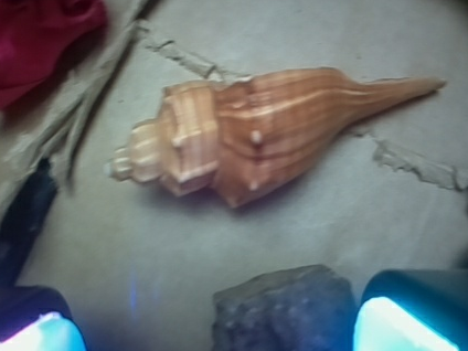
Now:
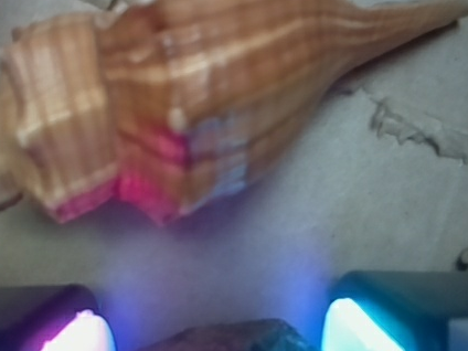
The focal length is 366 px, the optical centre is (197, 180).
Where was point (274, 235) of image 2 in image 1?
[304, 226]
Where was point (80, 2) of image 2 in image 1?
[188, 71]
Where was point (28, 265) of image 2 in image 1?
[144, 234]
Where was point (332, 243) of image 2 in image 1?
[344, 234]
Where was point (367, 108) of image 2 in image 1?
[371, 147]
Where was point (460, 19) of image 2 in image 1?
[439, 90]
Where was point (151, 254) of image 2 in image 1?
[224, 232]
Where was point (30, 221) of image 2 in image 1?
[148, 206]
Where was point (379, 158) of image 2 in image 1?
[378, 180]
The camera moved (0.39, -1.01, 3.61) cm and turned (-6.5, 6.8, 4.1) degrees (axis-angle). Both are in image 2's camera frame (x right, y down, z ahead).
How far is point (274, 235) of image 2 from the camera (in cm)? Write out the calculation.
Match in image 1: (304, 226)
Lens distortion: small
Without the rotation = (304, 226) rotated by (6.5, -6.8, -4.1) degrees = (259, 178)
Shift in y = 178 − 235 = -57 px
Pixels from centre = 178 − 180 = -2 px
Depth = (focal length × move down − pixels from centre × move ahead) / shift = (366 × (-1.01) − (-2) × 3.61) / (-57) = (-369.66 − (-7.22)) / (-57) = -362.44 / (-57) = 6.4 cm
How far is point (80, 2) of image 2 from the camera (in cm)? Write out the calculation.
Match in image 1: (188, 71)
Lens distortion: too large to triangulate
Depth ≈ 6.5 cm
